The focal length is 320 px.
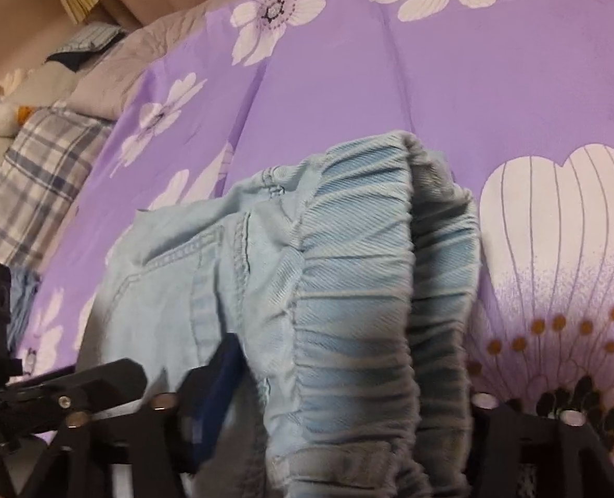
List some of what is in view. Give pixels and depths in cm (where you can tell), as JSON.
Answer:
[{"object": "bedspread", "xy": [481, 81], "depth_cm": 16.4}, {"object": "pants", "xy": [357, 316], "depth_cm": 7.5}, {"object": "plaid pillow", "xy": [28, 180]}]

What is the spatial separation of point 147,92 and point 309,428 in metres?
0.77

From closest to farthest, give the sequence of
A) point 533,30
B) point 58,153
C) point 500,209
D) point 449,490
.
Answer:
point 449,490 < point 500,209 < point 533,30 < point 58,153

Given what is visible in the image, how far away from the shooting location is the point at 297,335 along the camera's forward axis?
0.08m

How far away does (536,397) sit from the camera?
2.89 inches

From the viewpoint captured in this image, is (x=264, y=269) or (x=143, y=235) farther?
(x=143, y=235)

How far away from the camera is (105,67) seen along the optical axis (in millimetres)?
752

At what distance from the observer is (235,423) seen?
3.81 inches

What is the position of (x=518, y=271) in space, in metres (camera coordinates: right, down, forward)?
(0.077, 0.008, 0.098)

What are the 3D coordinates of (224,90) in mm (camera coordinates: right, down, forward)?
(-122, -231, 416)

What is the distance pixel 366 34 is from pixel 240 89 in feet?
0.57

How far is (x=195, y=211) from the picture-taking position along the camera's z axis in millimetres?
147

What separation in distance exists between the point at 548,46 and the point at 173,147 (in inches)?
16.81

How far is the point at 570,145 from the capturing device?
110 mm

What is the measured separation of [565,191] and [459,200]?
2.21 inches

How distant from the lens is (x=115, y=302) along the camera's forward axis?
0.17m

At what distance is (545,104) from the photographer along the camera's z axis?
130 millimetres

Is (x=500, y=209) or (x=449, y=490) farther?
(x=500, y=209)
